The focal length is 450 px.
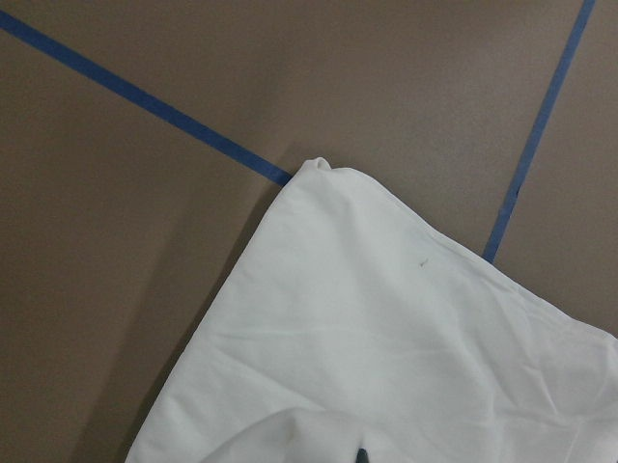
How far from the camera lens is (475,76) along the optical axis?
33.7 cm

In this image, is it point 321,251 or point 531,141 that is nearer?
point 321,251

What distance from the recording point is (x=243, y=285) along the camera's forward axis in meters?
0.286

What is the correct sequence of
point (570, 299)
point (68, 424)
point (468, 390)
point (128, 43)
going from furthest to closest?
point (570, 299), point (468, 390), point (128, 43), point (68, 424)

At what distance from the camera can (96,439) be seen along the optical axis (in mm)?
262

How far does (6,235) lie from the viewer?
0.846 feet

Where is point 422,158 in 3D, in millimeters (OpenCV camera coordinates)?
(81, -54, 323)

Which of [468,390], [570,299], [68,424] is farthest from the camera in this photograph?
[570,299]

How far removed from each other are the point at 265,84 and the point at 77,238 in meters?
0.153

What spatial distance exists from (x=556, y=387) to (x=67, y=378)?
334mm

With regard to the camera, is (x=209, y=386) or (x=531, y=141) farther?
(x=531, y=141)

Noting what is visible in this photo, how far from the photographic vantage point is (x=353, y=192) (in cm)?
30.2

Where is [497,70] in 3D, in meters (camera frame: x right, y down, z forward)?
(0.143, -0.125, 0.342)

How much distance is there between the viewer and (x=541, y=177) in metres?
0.345

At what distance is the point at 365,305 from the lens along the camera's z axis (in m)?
0.303

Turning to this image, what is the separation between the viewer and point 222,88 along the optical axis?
293 mm

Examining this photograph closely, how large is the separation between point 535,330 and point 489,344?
0.040m

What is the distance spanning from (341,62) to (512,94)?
0.137 meters

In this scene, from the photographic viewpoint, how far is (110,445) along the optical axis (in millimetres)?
263

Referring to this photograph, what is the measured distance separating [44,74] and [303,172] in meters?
0.167

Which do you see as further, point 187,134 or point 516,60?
point 516,60

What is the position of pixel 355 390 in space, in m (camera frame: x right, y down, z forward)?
(0.031, 0.103, 0.297)

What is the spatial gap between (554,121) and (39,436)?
1.356ft
